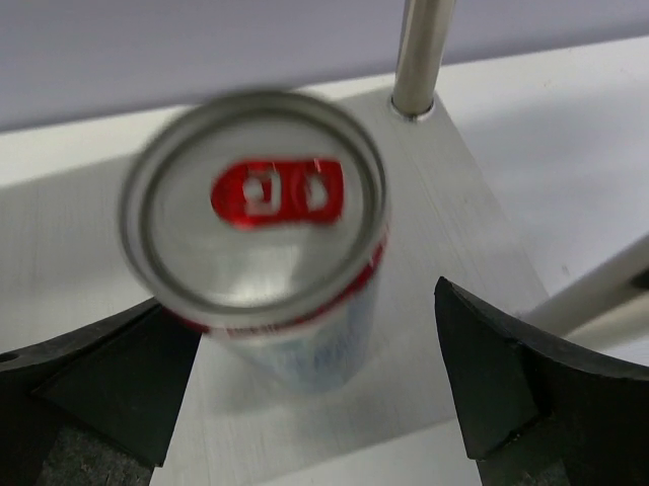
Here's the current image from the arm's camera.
I'd like the distance from the camera to point column 478, row 94.
A. 13.3in
B. 57.9in
C. 6.4in
D. 27.8in
Answer:
A
How much farther off is point column 399, row 138 than point column 141, row 172?
A. 6.5in
B. 11.8in
Answer:
A
Tell me how far into the scene point column 88, row 183 sits, measured from the camera.
A. 9.2in
B. 16.1in
C. 5.3in
D. 28.0in
Answer:
A
Point column 292, row 158 is how far from the camera?
A. 5.7in
B. 1.6in
C. 3.0in
Answer:
C
what depth is point column 393, row 210 at
A. 1.7in
B. 5.1in
C. 8.6in
D. 3.0in
Answer:
C
Say the depth of point column 537, row 161.
A. 12.1in
B. 33.4in
C. 55.6in
D. 20.1in
Answer:
A
